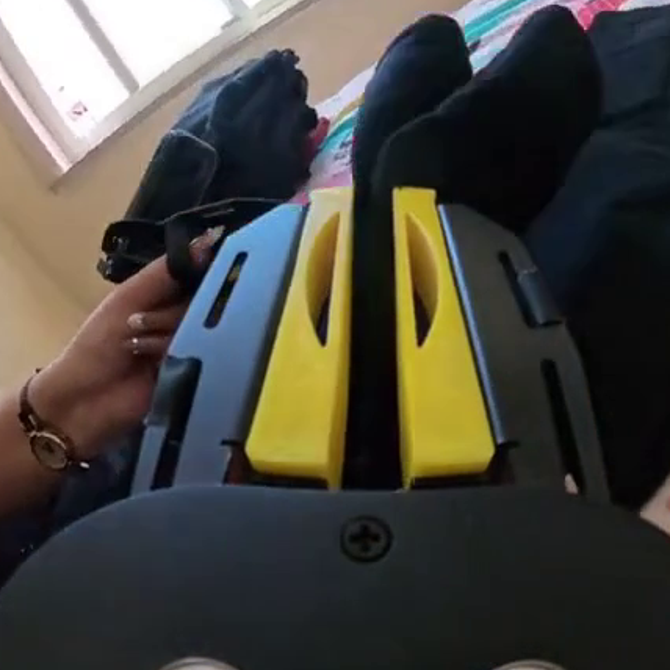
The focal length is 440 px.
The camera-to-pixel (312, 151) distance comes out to 0.79 metres.
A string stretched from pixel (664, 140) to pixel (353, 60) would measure 1.57 metres.
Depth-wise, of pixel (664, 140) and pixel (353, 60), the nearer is pixel (664, 140).
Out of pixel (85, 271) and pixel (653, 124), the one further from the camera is pixel (85, 271).
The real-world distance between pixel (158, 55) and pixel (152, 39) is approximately 0.07 metres.
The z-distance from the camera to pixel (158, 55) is 1.43 metres.
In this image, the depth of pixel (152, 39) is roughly 1.39 metres.
